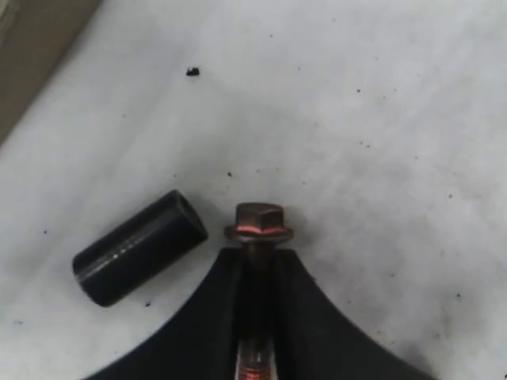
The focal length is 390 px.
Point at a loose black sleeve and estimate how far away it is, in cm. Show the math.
Position in the image: (138, 246)
Opposite edges: (121, 225), (154, 274)
Apparent span = sqrt((154 - 121)^2 + (274 - 225)^2) = 59 px
Actual span ≈ 1.6 cm
Distance = focal length * actual span / apparent span = 390 * 1.6 / 59 = 10.6 cm
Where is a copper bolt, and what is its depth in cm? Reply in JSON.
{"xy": [260, 224], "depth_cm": 10.7}
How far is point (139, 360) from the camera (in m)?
0.063
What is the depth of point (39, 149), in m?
0.117
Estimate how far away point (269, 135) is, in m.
0.121
